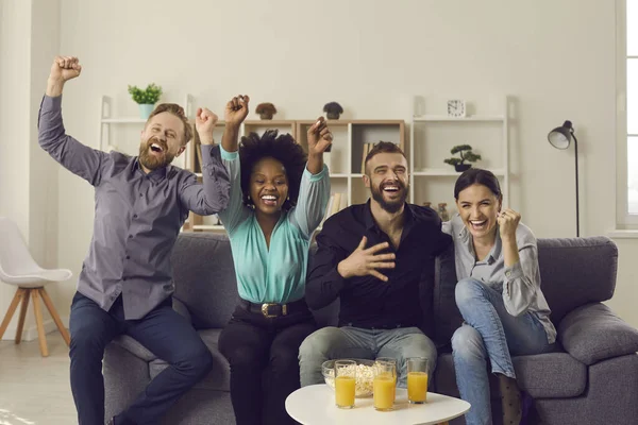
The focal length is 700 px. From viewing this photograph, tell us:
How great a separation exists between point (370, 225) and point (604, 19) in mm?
3164

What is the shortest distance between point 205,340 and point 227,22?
3.06 meters

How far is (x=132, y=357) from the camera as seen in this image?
98.6 inches

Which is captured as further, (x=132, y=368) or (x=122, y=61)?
(x=122, y=61)

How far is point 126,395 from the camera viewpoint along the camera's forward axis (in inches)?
98.3

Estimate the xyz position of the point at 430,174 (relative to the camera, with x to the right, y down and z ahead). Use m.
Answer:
(0.76, -0.26, 4.77)

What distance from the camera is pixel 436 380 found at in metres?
2.38

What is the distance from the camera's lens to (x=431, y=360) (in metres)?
2.29

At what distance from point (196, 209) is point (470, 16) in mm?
3101

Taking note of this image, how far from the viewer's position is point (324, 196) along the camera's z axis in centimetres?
252

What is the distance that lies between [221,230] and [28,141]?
1.43 meters

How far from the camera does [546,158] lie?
15.9ft

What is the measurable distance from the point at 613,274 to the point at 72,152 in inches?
86.4

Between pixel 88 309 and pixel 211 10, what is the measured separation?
3183 mm

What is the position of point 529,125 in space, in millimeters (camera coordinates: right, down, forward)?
(1466, -605, 4852)

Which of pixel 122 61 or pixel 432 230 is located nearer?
pixel 432 230

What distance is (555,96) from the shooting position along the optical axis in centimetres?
483

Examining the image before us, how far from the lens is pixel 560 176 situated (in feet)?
15.8

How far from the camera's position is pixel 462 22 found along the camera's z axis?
4.88 m

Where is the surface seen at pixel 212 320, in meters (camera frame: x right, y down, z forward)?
(-0.44, 0.45, 2.89)

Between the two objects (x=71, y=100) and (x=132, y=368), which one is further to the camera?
(x=71, y=100)
